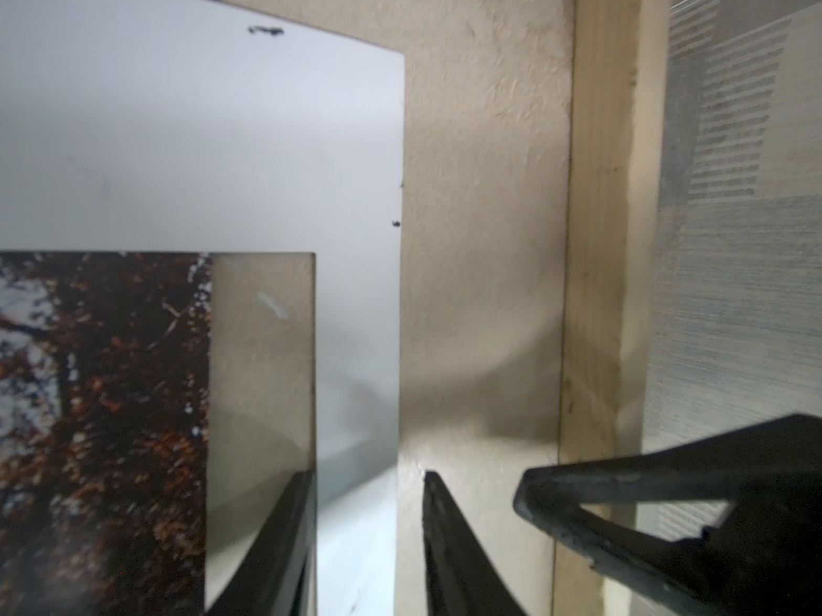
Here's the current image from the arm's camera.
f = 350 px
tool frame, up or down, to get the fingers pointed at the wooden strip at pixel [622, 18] up
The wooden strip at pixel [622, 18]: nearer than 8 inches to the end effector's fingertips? yes
